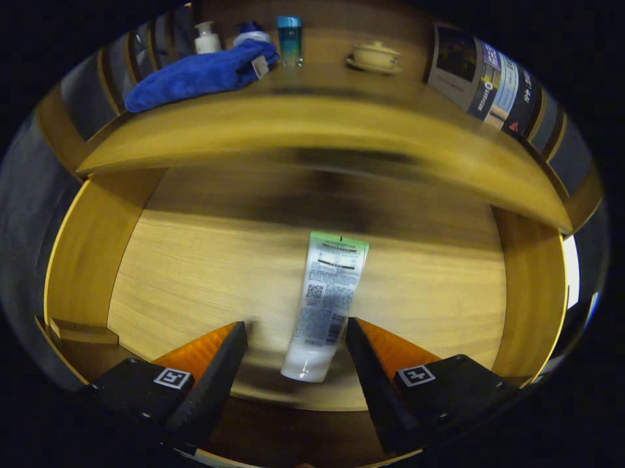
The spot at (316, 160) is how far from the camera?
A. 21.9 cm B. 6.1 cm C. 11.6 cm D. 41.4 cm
C
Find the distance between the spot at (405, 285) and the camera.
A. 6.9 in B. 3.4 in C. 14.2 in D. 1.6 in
A
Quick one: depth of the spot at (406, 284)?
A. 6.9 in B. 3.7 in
A
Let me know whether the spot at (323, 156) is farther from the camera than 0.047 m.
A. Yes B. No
A
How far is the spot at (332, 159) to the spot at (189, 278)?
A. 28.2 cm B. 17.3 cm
B
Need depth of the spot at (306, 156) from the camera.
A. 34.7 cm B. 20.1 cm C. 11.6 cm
C
